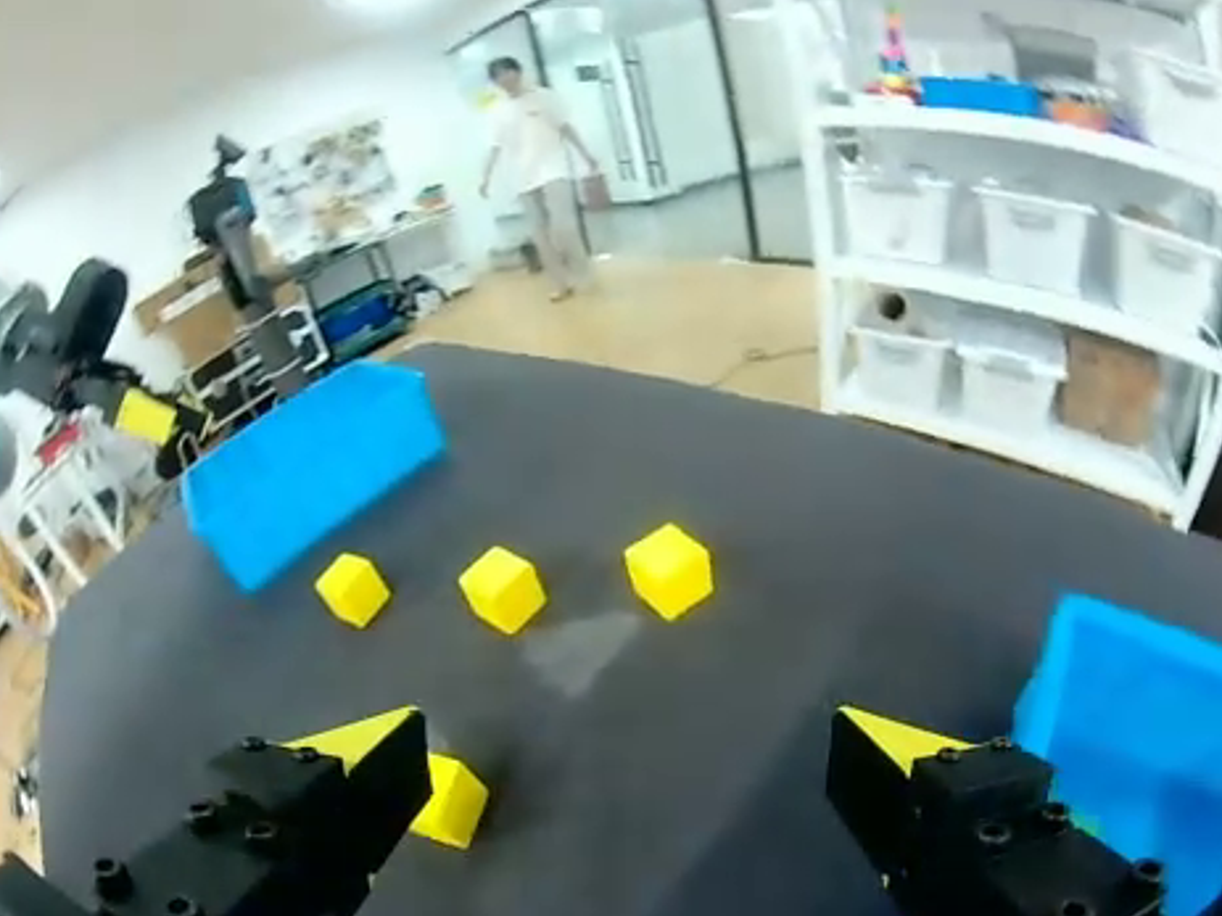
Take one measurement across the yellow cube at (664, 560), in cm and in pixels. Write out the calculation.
Real size ~ 4.1 cm
Edges: (648, 537), (695, 604)
Apparent size = sqrt((695 - 648)**2 + (604 - 537)**2) = 82 px
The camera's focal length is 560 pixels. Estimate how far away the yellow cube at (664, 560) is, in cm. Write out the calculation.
Depth = focal length * real size / apparent size = 560 * 4.1 / 82 = 28.0 cm
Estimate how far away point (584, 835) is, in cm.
19.6
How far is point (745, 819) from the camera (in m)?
0.190
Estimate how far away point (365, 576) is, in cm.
30.8
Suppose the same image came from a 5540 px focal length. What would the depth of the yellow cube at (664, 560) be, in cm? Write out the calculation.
Depth = focal length * real size / apparent size = 5540 * 4.1 / 82 = 277.0 cm
